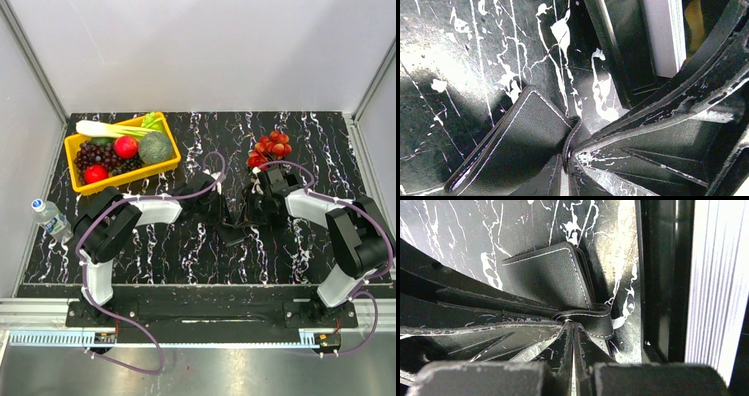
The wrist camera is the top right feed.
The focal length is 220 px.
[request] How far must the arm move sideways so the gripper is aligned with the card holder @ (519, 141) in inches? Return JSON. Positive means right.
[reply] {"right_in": -1.0}
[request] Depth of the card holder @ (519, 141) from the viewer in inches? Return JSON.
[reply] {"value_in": 5.1}
